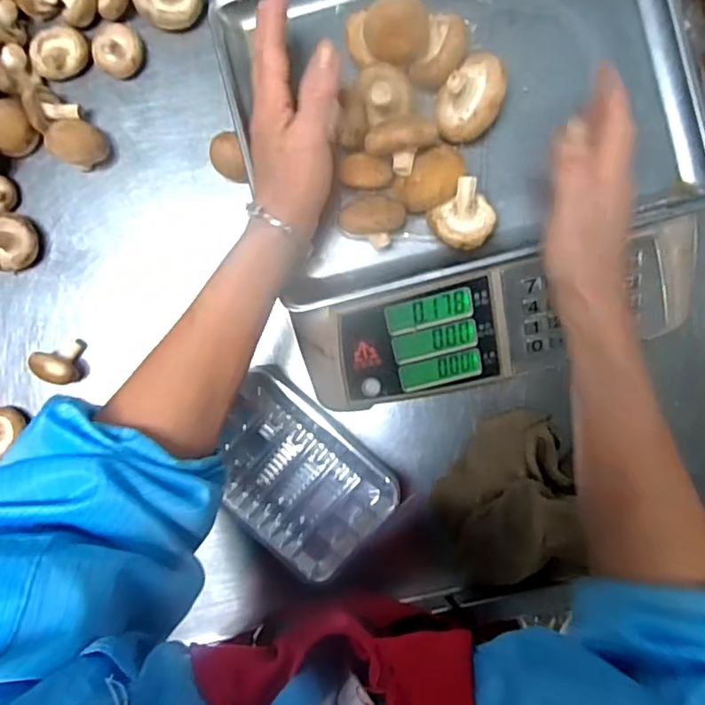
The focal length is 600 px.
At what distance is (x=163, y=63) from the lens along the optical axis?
0.57 m

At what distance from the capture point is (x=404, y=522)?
566 millimetres

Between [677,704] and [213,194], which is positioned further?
[213,194]

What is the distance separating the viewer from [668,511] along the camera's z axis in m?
0.34

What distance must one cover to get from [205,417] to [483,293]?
253mm

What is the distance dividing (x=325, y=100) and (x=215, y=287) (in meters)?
0.13

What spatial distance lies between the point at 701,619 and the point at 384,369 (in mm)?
292

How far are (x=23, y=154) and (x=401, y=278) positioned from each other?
390 millimetres

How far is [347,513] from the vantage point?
0.54 metres

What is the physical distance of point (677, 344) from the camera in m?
0.56

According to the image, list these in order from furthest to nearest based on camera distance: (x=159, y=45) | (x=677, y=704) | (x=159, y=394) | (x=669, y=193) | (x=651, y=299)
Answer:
(x=159, y=45) > (x=651, y=299) > (x=669, y=193) > (x=159, y=394) > (x=677, y=704)

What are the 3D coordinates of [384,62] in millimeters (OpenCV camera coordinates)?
(23, -204, 423)

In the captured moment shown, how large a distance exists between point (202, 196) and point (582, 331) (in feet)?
1.26

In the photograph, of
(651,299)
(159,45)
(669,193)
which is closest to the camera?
(669,193)

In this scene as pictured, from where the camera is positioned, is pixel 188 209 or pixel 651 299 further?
pixel 188 209

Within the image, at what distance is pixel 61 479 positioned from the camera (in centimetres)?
30.5

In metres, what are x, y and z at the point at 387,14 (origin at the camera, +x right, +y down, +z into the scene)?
(0.023, -0.223, 0.397)

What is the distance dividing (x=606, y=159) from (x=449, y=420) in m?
0.29

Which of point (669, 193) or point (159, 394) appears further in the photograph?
point (669, 193)

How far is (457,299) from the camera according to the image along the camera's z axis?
50.4 cm

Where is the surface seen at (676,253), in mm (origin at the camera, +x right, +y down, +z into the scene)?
(272, -83, 506)

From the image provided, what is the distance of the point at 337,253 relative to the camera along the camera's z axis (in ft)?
1.53

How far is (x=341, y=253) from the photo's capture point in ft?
1.53
